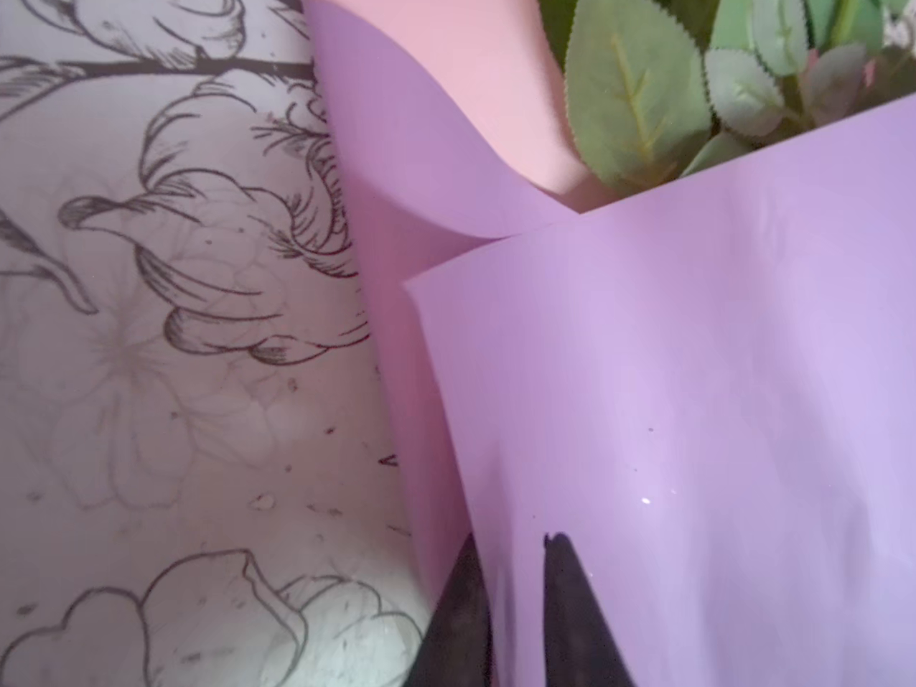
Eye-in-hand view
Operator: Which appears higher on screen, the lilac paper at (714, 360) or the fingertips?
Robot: The lilac paper at (714, 360)
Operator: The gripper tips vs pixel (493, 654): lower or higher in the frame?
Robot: Higher
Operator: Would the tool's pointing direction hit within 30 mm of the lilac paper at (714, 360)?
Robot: No
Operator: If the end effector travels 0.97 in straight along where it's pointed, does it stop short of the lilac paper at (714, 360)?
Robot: Yes
